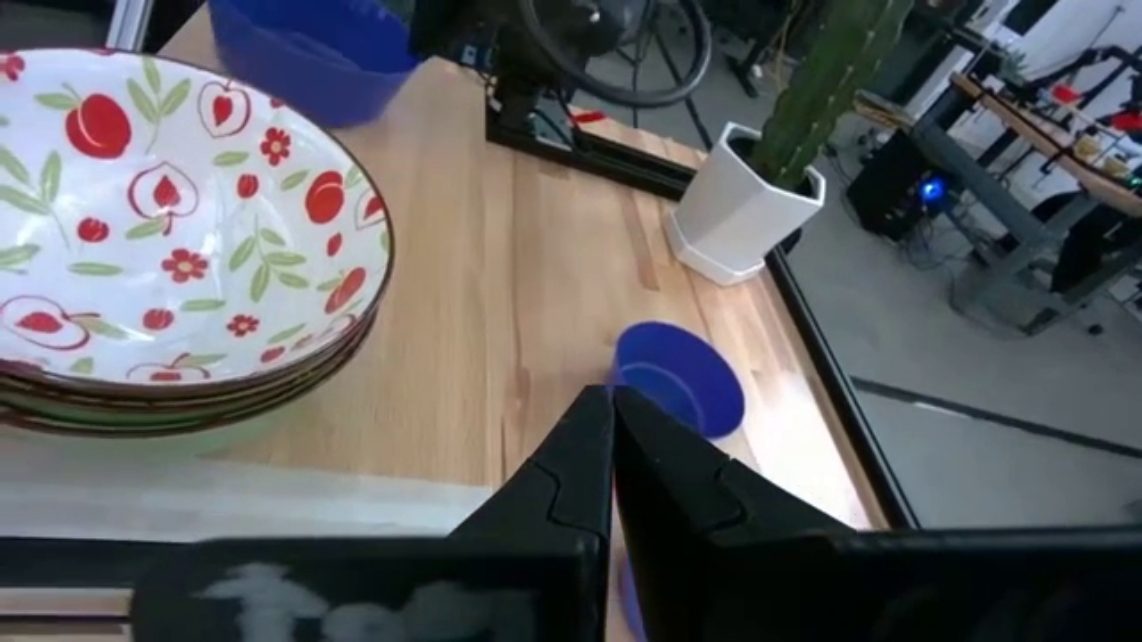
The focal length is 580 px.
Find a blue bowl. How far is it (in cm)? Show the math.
Pixel: (675, 378)
Endpoints: (619, 336), (743, 413)
Span in the image = √((743 - 619)² + (413 - 336)²) = 146 px
Real span ≈ 12.2 cm
Distance = focal length × real span / span in the image = 580 × 12.2 / 146 = 48.5 cm
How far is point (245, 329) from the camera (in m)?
0.190
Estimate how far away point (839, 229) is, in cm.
345.0
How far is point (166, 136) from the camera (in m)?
0.190
